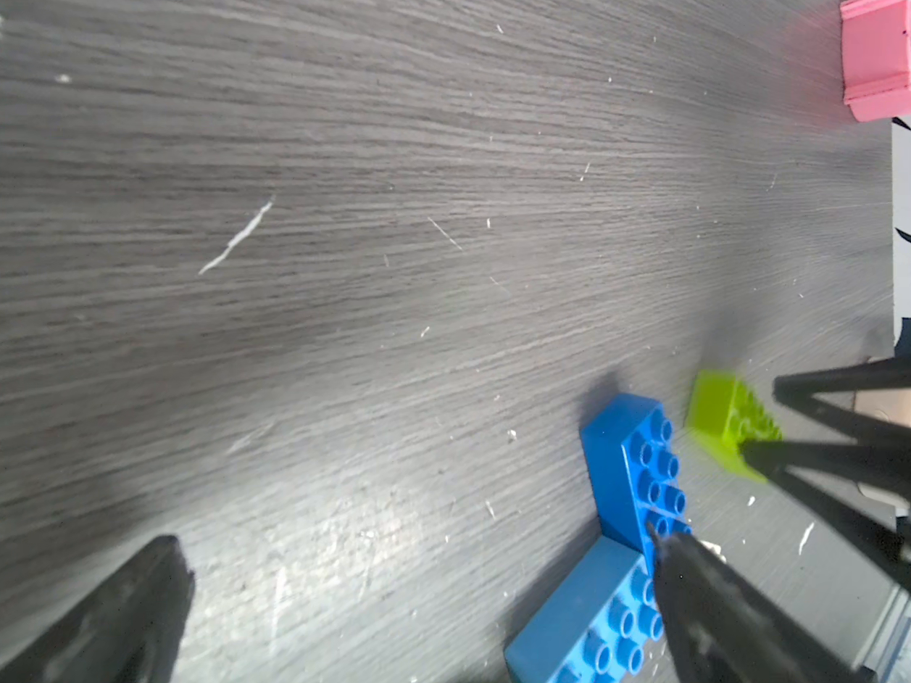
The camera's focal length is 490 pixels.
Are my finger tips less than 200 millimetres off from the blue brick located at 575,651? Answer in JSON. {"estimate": true}
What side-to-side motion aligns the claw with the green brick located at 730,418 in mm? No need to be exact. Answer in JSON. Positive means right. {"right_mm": 155}
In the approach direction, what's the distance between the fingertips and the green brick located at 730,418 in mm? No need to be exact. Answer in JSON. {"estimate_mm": 122}
